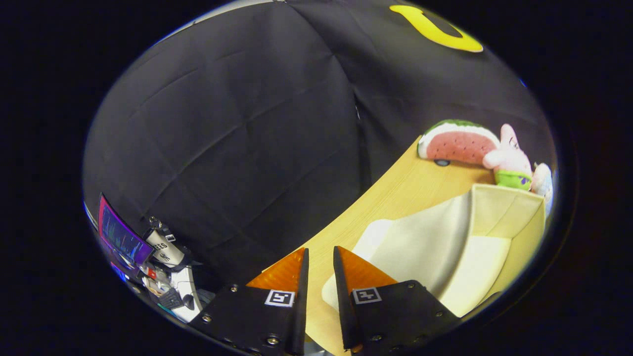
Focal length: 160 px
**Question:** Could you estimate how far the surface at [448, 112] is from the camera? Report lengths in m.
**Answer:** Around 0.409m.

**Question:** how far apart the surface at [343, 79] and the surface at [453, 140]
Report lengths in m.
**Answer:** 0.614m or so.

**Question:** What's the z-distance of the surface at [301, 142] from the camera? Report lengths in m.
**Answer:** The camera is 0.658m from the surface at [301, 142].

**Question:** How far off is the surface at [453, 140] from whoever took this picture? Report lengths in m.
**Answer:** About 0.330m.

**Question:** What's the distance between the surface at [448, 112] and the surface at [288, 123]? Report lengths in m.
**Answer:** Approximately 0.638m.

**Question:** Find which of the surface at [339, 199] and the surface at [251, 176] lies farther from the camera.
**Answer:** The surface at [339, 199] is further away.

